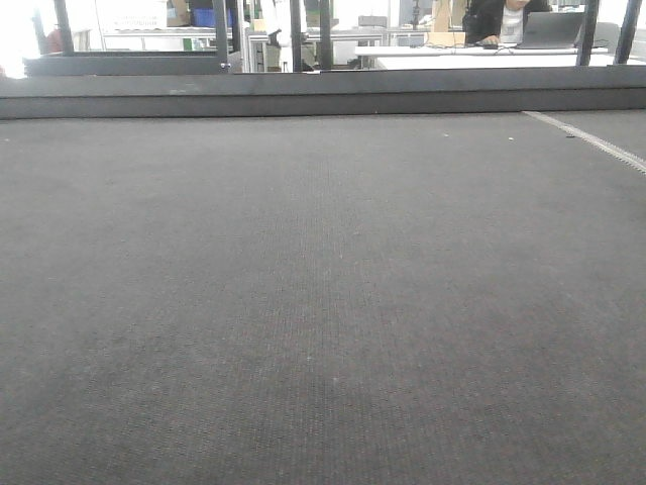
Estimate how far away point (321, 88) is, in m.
0.941
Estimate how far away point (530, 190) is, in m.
0.564
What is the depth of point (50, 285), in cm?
38.7
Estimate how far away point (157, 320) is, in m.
0.337
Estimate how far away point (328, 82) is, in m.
0.938
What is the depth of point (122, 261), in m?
0.424
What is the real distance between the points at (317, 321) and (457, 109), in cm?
74.2
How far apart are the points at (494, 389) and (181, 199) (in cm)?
40.4
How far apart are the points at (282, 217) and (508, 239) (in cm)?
21.8
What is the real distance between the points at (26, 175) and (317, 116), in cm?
51.5
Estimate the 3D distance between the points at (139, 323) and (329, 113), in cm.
71.1
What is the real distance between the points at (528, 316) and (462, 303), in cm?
4.3
